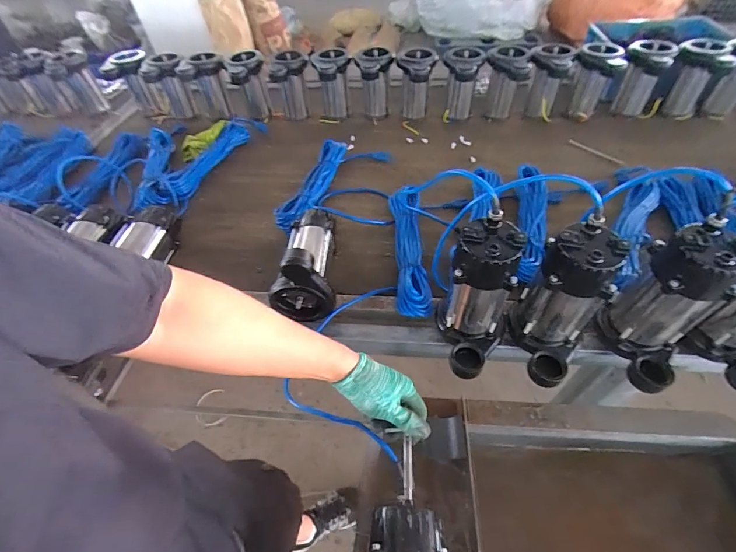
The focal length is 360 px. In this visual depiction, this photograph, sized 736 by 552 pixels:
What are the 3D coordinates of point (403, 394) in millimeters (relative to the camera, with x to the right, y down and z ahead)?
(48, 158, 481)

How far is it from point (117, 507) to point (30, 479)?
8.0cm

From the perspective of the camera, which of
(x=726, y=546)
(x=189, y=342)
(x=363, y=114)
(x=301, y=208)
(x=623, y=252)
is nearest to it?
(x=189, y=342)

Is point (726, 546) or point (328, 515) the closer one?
point (726, 546)

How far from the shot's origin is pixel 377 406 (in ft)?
1.513

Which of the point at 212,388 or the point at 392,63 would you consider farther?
the point at 212,388

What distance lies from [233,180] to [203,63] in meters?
0.444

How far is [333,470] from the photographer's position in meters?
1.272

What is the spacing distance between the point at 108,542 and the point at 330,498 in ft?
3.620

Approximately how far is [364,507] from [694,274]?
21.48 inches

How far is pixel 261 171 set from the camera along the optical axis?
1.084m

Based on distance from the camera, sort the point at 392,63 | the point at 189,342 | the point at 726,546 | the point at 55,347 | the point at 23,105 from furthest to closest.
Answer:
the point at 23,105, the point at 392,63, the point at 726,546, the point at 189,342, the point at 55,347

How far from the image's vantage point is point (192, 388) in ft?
4.867

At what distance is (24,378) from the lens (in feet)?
0.688

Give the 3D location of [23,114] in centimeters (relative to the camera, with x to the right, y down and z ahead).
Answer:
(-137.4, -64.2, 143.4)

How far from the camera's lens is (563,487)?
62.3 cm

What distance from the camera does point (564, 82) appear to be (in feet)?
3.924

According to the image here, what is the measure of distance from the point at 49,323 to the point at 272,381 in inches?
52.20

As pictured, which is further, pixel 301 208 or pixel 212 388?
pixel 212 388

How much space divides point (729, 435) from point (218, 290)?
0.760 meters

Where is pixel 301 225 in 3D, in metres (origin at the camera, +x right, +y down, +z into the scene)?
(-0.141, -0.108, 0.768)

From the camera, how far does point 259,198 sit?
0.990 meters

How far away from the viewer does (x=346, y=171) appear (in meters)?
1.048
